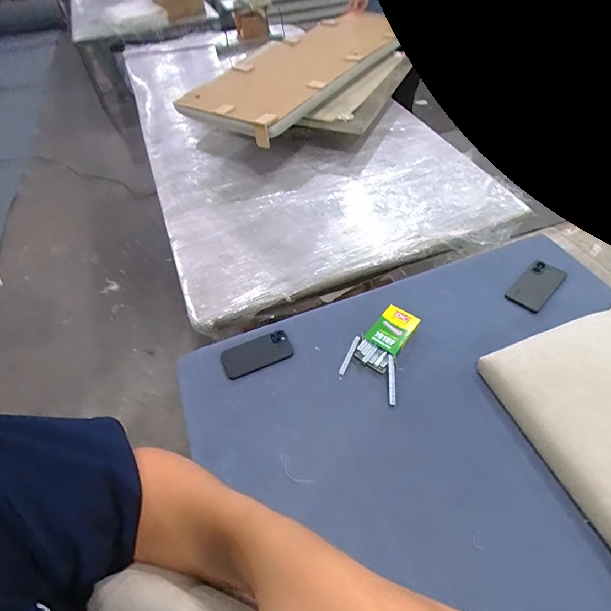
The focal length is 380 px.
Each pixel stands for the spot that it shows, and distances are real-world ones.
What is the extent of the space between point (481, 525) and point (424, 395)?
0.22m

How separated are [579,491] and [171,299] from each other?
66.96 inches

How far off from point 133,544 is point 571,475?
64.4 centimetres

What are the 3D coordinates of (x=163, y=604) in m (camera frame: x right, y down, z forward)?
(-0.085, 0.179, 0.227)

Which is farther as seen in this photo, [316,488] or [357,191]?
[357,191]

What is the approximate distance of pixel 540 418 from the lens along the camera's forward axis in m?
0.65

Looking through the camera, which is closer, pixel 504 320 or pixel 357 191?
pixel 504 320

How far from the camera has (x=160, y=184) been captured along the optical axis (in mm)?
1258

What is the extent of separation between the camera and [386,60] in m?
1.40

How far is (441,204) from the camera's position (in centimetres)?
112.2

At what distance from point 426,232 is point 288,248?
0.39m

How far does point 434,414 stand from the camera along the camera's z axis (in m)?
0.70

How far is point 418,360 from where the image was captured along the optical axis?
779 millimetres

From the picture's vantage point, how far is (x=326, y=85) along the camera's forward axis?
3.877 feet

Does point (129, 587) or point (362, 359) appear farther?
point (362, 359)

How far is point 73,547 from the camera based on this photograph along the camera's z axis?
0.22m

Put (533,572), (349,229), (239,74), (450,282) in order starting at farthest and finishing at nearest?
(239,74), (349,229), (450,282), (533,572)

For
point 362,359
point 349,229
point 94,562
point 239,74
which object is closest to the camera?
point 94,562

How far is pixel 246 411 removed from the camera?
0.76 metres

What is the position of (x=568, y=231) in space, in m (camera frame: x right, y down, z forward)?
(1.439, -0.405, 2.071)

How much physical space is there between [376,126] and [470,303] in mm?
865

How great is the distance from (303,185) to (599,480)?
1006mm

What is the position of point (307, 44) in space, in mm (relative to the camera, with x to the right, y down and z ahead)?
(9, -986, 1434)
